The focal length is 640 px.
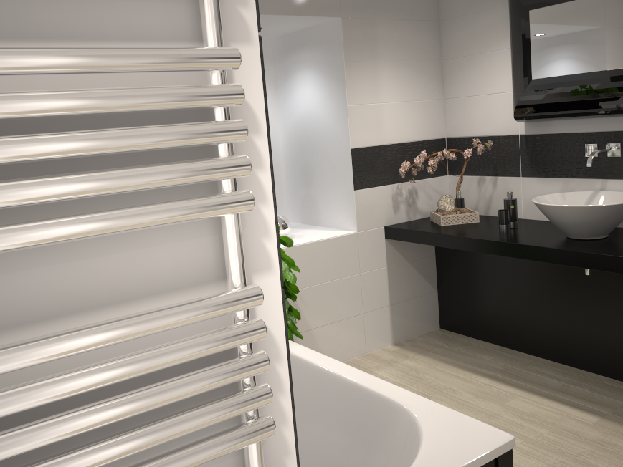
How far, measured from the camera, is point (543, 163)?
13.1ft

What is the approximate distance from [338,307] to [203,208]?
12.0ft

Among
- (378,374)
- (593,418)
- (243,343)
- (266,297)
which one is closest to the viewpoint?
(243,343)

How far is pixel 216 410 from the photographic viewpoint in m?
0.62

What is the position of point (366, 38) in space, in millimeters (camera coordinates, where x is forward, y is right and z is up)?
(4132, 365, 1290)

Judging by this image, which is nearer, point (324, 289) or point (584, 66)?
point (584, 66)

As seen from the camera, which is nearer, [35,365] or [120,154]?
[35,365]

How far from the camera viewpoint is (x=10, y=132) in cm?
54

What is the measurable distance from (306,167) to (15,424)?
4088 mm

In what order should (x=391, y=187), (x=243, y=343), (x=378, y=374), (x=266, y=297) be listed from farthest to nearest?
(x=391, y=187)
(x=378, y=374)
(x=266, y=297)
(x=243, y=343)

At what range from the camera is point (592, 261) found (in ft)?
10.3

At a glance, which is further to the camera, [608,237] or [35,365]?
[608,237]

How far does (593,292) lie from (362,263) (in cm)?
142

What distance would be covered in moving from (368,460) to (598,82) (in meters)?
2.36

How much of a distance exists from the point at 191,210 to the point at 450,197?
12.8 feet

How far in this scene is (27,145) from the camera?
0.50 meters

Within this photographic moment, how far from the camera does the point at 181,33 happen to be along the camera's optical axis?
616 mm

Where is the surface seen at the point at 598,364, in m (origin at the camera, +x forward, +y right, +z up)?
(3.73, 1.67, -0.76)

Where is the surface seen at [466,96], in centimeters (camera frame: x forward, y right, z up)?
(441, 109, 96)

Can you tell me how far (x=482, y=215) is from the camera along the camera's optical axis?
4.46 metres

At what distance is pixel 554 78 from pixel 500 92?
0.63 metres

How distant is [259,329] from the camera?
0.64 metres

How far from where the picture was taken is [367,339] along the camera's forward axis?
4373 millimetres
